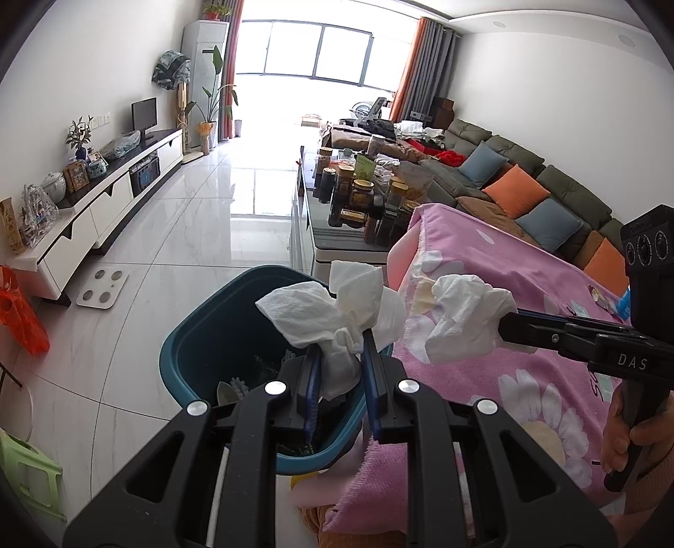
Prompt: how far between the surface at (347, 129) and the open teal bin located at (190, 350)
Answer in centimeters.
Response: About 280.4 centimetres

Prompt: How far is the surface at (482, 235) from me, looking through this camera, in centimeters?
Response: About 38.1 centimetres

Prompt: Let me know the depth of the surface at (222, 114). Answer in centimeters.
Response: About 267.8 centimetres

Prompt: Find a white tissue and give the pixel.
Response: (333, 312)

